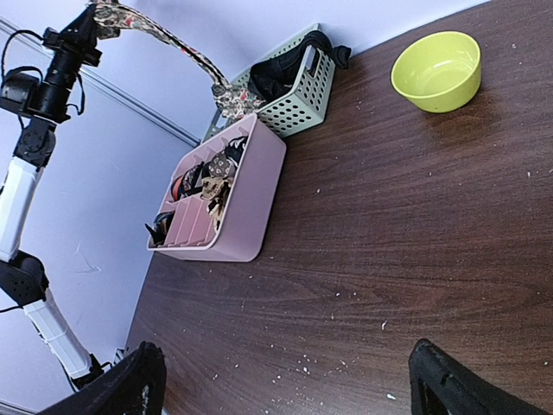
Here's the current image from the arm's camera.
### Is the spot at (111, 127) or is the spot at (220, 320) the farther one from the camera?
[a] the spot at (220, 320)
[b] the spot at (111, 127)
[b] the spot at (111, 127)

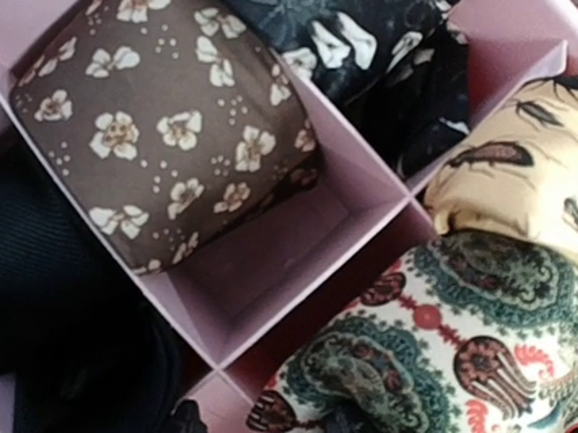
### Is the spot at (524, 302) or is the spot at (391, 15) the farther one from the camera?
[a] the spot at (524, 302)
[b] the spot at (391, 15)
[b] the spot at (391, 15)

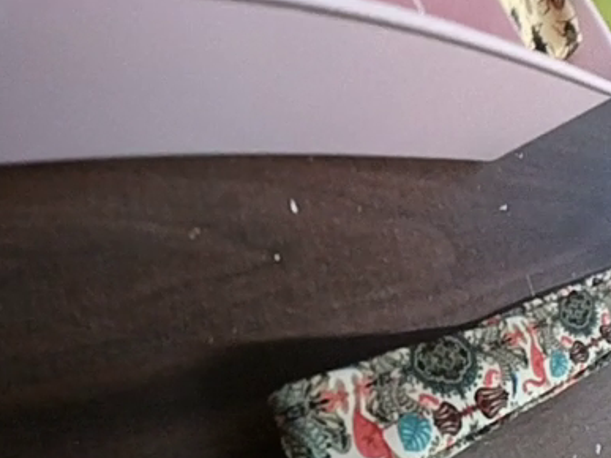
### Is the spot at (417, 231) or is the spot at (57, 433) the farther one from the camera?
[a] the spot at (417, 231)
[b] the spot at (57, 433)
[a] the spot at (417, 231)

